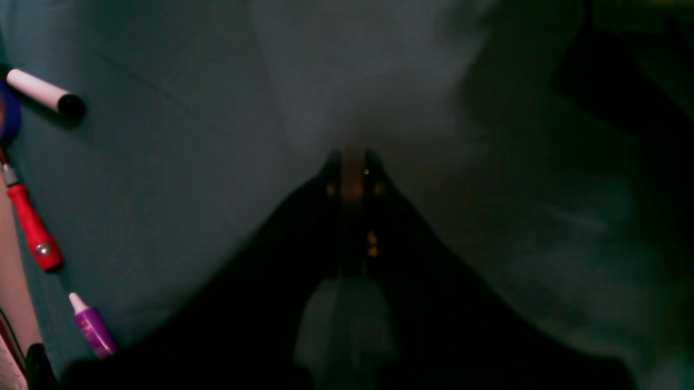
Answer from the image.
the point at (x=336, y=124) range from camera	161 mm
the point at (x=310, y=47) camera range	159 mm
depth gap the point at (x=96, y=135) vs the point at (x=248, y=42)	60 mm
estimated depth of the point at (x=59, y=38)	229 mm
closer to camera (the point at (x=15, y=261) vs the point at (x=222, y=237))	The point at (x=222, y=237)
